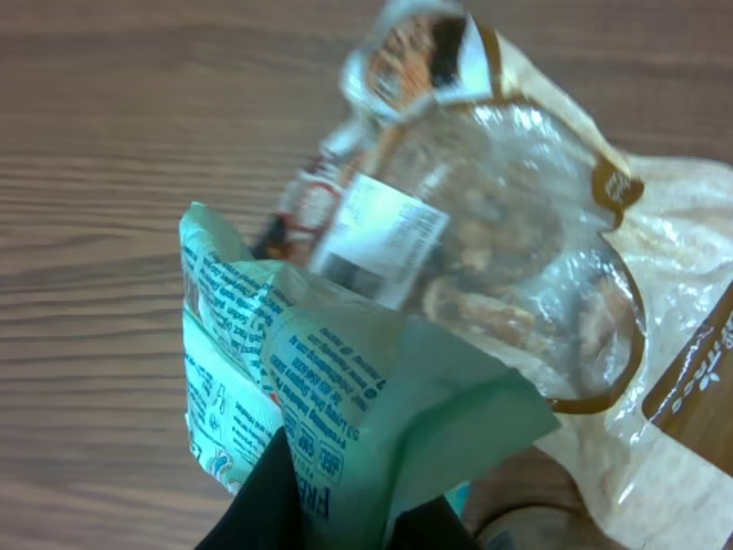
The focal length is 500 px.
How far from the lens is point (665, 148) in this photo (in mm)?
219

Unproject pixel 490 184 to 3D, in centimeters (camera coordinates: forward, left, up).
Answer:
(19.7, -4.9, 3.6)

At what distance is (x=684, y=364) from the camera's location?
18.7 centimetres

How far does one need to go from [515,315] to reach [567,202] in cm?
4.9

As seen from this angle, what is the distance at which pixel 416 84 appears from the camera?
194mm

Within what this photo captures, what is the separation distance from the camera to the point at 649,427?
188mm

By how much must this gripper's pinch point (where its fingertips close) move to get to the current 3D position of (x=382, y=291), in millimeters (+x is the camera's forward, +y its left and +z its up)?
(104, -9, 28)

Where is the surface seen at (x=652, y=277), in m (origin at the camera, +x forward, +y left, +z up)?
(0.189, -0.108, -0.001)

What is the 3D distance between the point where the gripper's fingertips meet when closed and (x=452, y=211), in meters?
0.12

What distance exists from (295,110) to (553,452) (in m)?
0.19

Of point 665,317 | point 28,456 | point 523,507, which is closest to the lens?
point 665,317

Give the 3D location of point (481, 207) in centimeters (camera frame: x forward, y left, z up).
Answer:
(19.8, -4.6, 2.7)

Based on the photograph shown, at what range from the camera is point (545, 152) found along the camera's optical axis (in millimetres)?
197

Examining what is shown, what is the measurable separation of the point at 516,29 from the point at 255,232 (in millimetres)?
152

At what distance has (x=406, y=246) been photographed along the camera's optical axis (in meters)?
0.20

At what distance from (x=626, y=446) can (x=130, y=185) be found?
0.809 feet

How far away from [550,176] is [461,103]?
46 mm

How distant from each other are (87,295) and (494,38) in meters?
0.22

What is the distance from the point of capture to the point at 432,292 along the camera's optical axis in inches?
7.84

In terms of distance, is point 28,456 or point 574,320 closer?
point 574,320

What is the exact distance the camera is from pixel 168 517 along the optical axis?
0.784 ft

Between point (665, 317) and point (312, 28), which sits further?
point (312, 28)

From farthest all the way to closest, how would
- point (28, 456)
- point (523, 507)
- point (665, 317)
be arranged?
1. point (28, 456)
2. point (523, 507)
3. point (665, 317)

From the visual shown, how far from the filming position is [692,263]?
0.18 metres

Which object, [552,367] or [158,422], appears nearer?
[552,367]

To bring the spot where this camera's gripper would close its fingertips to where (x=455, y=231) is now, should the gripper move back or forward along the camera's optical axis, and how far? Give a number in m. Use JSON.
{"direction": "forward", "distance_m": 0.103}

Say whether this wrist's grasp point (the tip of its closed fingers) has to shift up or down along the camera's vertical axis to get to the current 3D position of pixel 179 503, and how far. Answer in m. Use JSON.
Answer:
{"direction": "down", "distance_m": 0.077}
